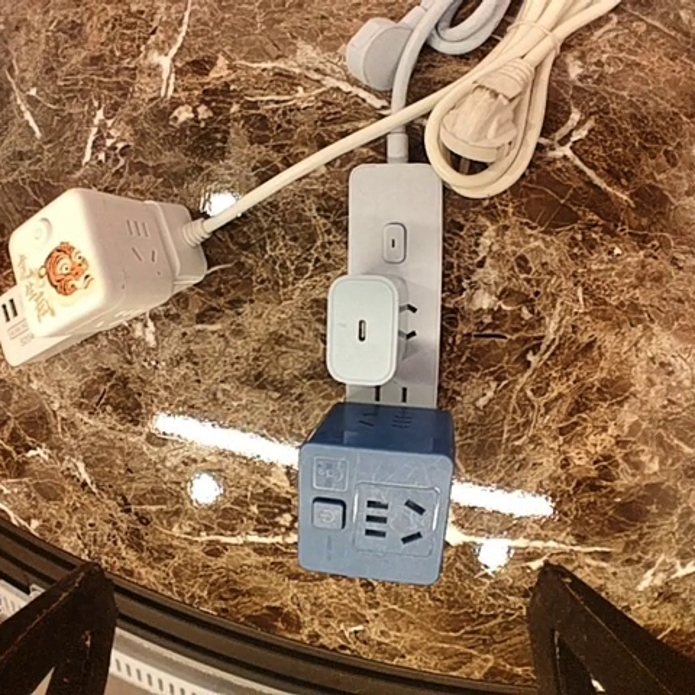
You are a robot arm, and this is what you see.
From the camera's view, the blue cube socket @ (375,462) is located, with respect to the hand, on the right.
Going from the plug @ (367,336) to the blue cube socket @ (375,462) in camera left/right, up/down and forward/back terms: 0.3 centimetres right, 4.6 centimetres down and 1.1 centimetres back.
